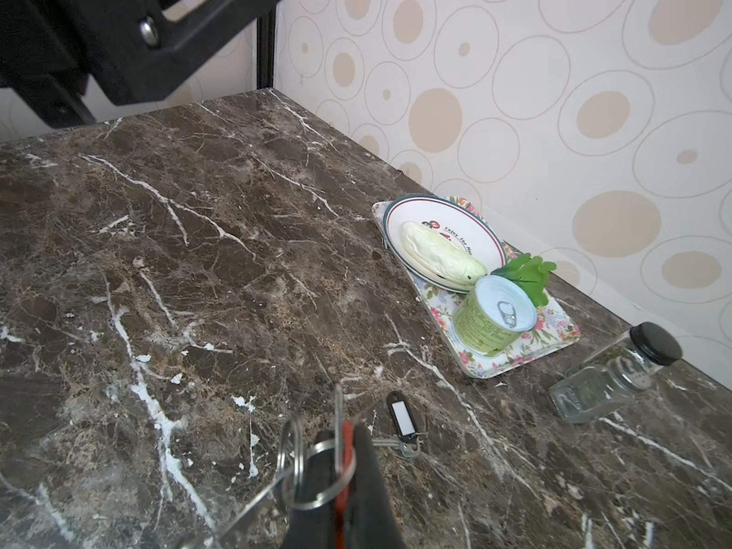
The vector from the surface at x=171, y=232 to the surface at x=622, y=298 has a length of 70.9 centimeters.
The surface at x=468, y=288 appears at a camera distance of 42.4 centimeters.
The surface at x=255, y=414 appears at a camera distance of 28.2 centimeters.
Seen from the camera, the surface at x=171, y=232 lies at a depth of 38.0 centimeters.
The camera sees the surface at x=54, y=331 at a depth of 27.2 centimeters.
